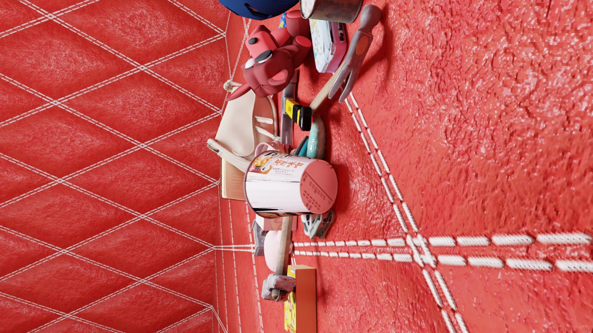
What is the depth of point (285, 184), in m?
0.65
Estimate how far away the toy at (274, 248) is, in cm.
100.2
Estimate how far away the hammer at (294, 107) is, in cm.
84.5
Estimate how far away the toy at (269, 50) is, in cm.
84.1
